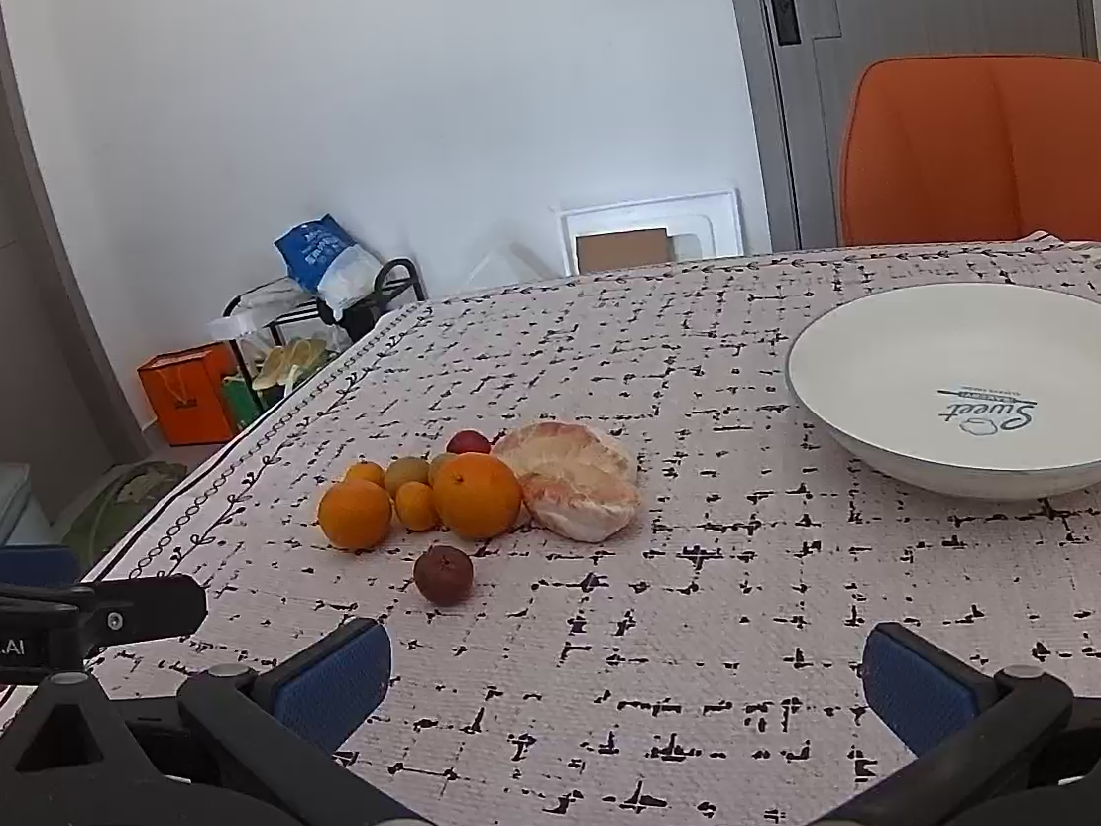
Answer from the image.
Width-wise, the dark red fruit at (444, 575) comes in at 2.7 cm.
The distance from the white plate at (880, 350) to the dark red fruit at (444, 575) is 26.2 cm.
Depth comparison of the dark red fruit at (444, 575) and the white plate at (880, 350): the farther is the white plate.
